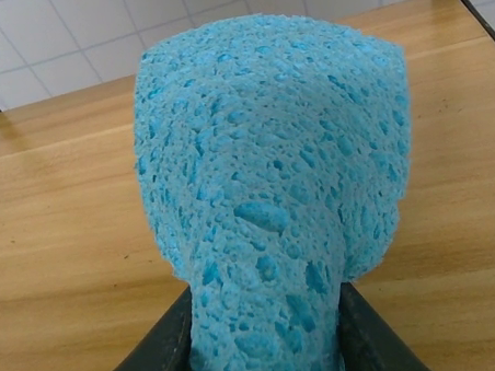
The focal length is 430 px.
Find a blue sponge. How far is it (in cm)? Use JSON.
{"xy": [268, 158], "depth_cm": 8.1}
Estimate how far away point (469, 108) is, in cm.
15.3
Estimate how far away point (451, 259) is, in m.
0.114
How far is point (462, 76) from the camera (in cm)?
16.6
